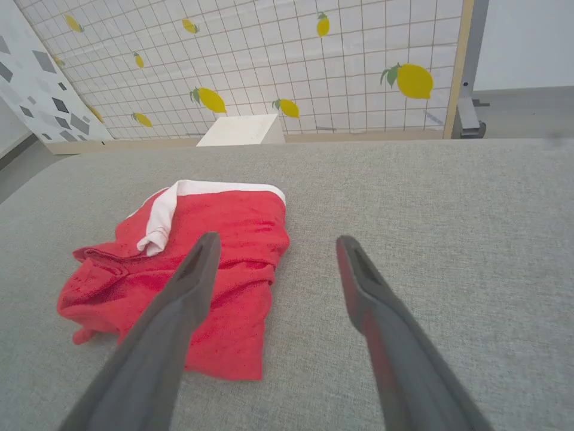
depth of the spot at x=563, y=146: 29cm.
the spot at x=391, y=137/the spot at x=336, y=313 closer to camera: The spot at x=336, y=313.
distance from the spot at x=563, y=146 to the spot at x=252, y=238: 31cm.
